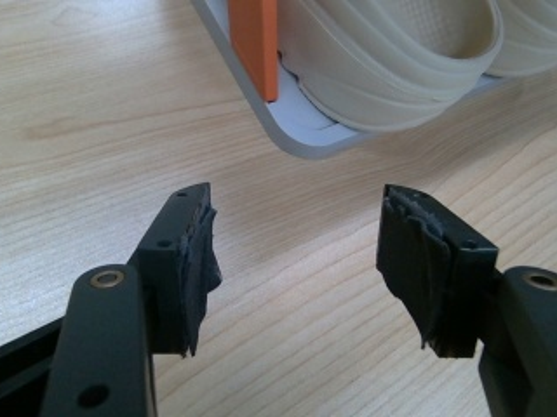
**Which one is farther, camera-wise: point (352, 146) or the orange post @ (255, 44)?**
point (352, 146)

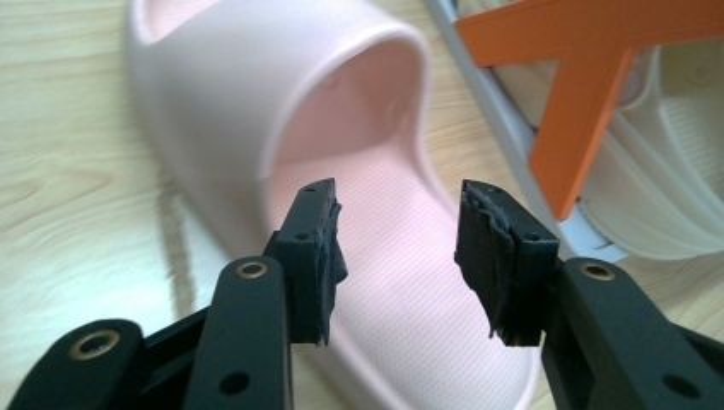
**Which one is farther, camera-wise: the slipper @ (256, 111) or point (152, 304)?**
point (152, 304)

